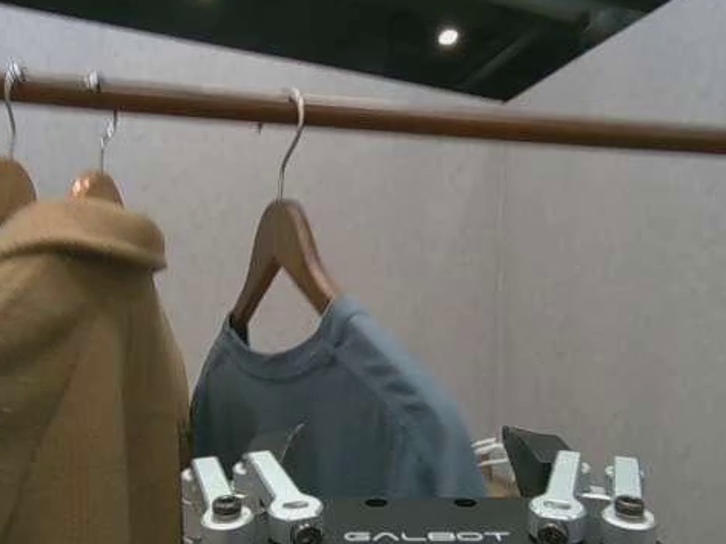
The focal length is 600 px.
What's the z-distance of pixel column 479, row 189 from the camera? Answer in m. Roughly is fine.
1.4 meters.
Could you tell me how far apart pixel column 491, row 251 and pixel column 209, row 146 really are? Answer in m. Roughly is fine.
0.7 meters.
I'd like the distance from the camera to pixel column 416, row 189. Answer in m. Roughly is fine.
1.4 meters.
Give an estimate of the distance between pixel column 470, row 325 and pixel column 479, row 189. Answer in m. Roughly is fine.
0.3 meters.
